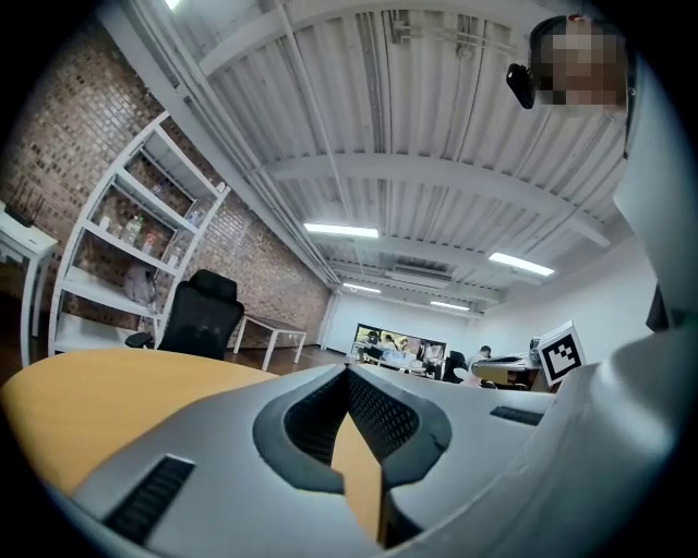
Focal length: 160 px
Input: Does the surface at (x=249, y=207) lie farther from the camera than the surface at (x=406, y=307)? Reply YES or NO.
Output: NO
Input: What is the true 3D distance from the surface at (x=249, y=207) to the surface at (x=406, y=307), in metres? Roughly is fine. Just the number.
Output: 4.4
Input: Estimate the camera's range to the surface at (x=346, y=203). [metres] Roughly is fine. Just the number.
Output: 2.0
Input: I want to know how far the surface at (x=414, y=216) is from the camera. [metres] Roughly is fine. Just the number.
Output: 2.2
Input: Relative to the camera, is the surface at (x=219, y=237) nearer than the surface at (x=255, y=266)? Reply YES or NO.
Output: YES
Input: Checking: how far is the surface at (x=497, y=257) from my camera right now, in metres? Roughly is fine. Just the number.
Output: 1.6
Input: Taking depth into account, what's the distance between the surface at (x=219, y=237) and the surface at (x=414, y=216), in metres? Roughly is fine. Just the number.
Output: 2.6
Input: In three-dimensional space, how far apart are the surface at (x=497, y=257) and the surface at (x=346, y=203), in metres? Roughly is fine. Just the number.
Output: 2.0
